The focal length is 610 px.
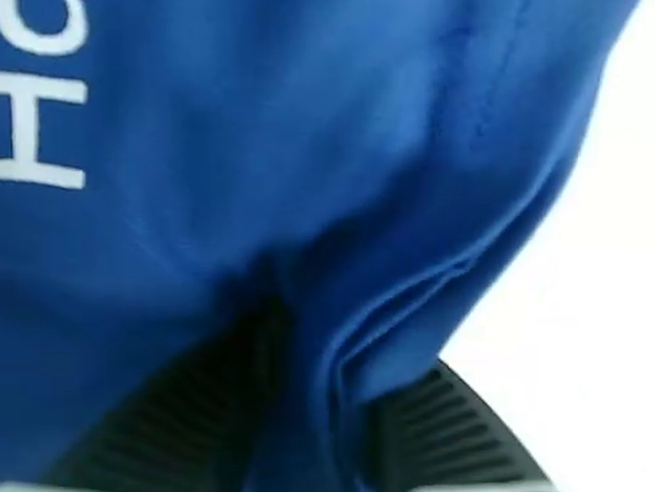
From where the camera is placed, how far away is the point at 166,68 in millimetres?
99

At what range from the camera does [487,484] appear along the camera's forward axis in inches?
3.29

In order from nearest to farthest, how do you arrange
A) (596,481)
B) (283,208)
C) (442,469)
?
(442,469), (283,208), (596,481)

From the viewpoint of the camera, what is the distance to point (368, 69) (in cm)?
9.8

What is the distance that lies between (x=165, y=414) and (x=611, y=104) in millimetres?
91

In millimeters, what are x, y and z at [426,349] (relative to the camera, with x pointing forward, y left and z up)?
(105, -17, -18)

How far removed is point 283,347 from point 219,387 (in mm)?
15

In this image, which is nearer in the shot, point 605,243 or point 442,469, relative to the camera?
point 442,469

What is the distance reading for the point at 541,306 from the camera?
4.80 inches

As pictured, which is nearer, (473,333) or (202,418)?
(202,418)

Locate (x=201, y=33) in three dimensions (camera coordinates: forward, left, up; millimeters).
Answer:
(96, 20, 34)

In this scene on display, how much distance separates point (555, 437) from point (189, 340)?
8.2 cm

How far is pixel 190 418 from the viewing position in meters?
0.097

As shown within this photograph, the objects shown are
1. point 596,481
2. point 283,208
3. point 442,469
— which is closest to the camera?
point 442,469

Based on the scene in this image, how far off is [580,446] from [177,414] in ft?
0.295

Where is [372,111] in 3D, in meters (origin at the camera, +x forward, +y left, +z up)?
(0.100, -0.007, 0.022)

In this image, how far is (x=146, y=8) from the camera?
0.314ft

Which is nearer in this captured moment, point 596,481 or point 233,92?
point 233,92

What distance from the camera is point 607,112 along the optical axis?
0.106m

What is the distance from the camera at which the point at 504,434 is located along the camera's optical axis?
93mm

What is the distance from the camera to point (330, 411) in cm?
10.6

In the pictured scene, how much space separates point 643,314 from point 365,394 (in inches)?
2.36

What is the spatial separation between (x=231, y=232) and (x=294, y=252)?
0.012m
